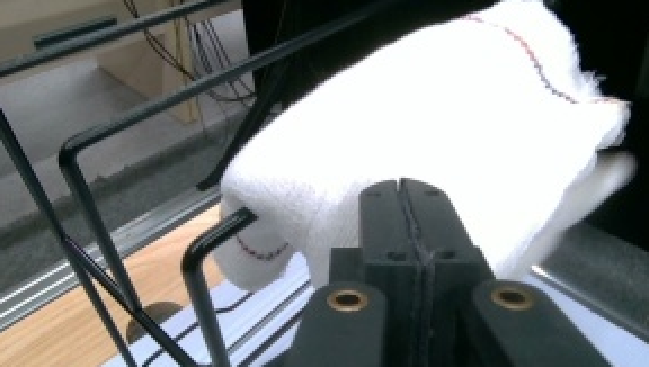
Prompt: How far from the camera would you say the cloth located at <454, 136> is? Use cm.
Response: 12.2 cm.

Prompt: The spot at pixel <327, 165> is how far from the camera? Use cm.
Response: 10.2 cm.

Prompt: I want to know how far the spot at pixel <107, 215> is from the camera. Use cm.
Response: 134.9 cm.

